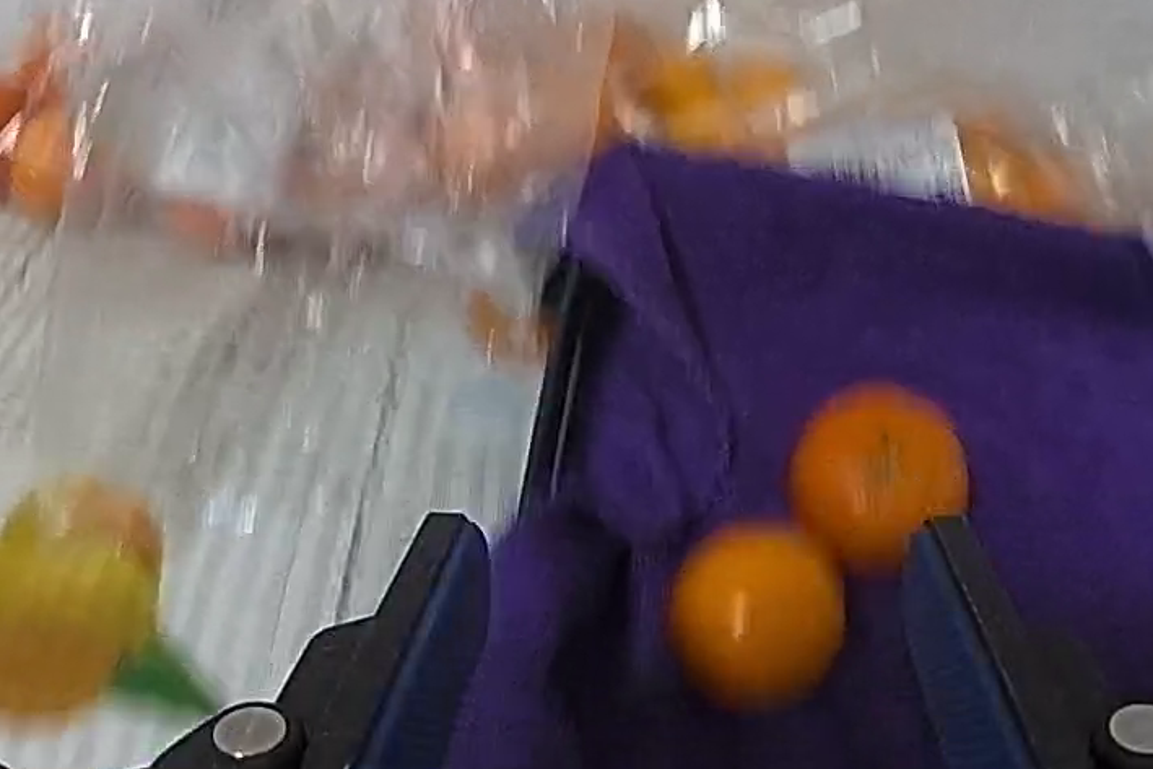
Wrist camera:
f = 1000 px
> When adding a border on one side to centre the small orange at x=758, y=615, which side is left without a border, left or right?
left
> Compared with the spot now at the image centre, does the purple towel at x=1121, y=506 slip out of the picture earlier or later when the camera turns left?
earlier
